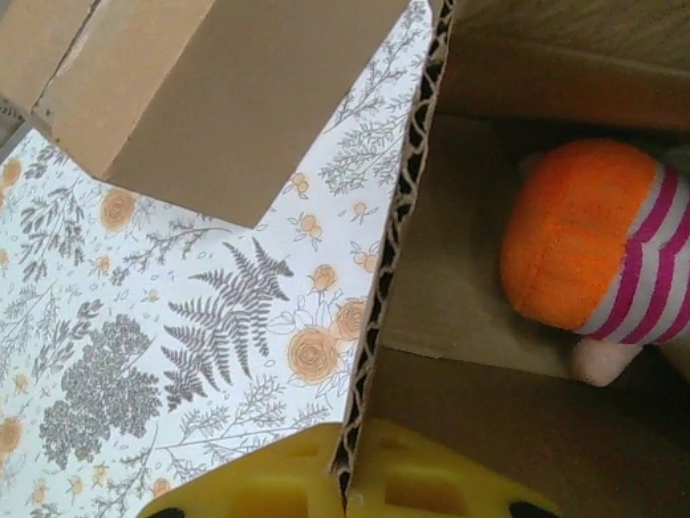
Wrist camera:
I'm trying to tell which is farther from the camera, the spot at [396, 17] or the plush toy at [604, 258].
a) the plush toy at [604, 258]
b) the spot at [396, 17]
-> b
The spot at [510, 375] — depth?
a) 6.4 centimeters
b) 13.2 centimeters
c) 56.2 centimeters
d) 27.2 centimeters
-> d
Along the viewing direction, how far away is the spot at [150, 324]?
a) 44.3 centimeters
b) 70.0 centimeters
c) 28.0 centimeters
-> a
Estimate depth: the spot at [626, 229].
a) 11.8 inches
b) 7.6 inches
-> b
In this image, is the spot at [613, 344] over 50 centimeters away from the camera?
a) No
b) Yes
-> a
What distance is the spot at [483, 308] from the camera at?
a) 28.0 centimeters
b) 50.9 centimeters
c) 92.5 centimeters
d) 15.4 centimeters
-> a
